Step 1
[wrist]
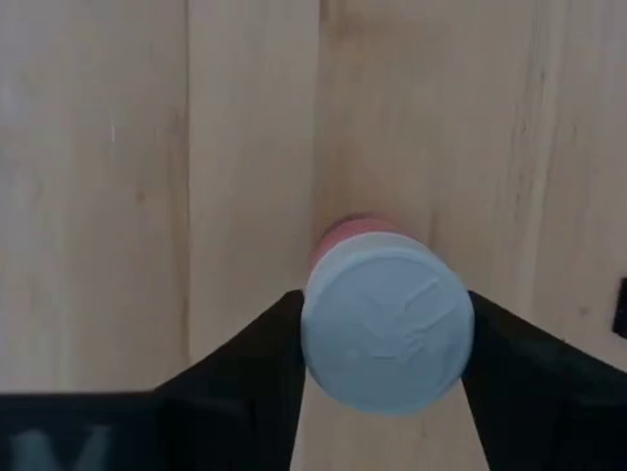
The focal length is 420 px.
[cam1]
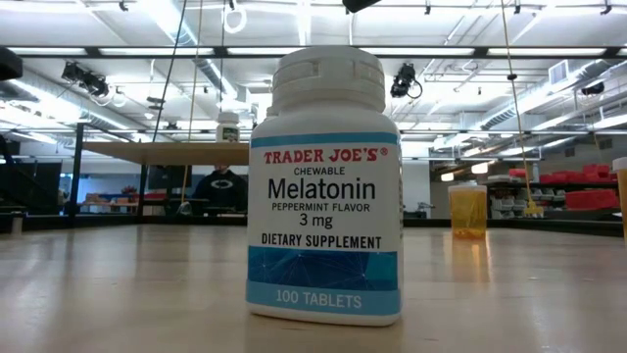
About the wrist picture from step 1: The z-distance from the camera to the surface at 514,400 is 7.0 cm.
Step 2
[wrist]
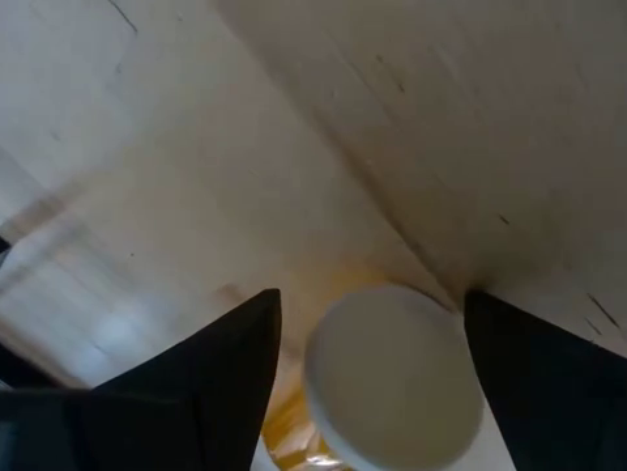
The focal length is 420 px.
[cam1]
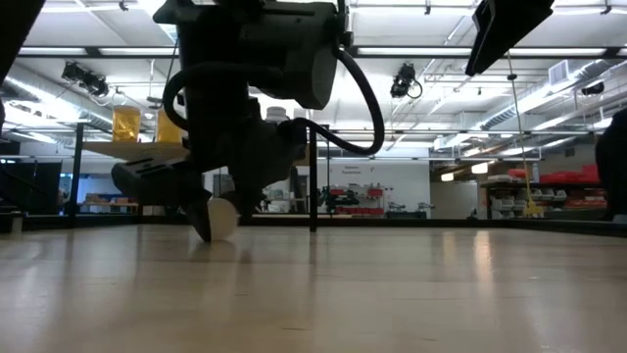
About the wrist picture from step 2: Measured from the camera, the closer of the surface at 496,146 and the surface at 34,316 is the surface at 496,146.
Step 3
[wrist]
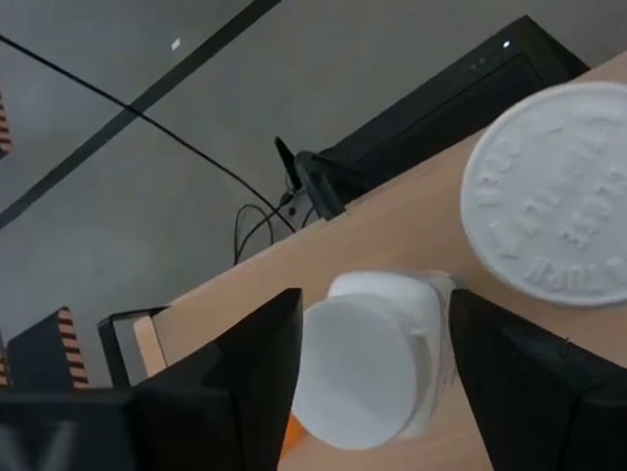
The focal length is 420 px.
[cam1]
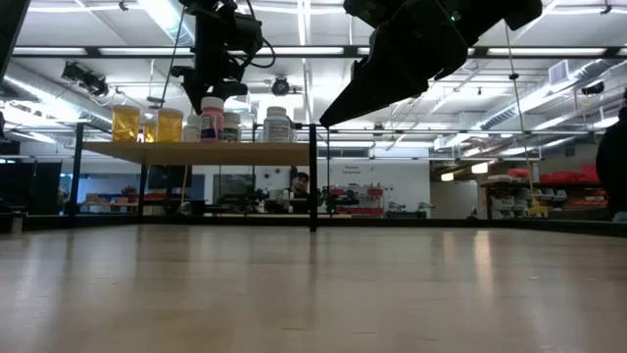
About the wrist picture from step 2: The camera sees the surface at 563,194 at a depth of 7.0 cm.
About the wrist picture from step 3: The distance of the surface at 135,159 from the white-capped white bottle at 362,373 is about 180.1 cm.
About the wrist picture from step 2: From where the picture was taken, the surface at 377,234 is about 9.4 cm away.
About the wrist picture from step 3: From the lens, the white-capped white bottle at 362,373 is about 10.4 cm away.
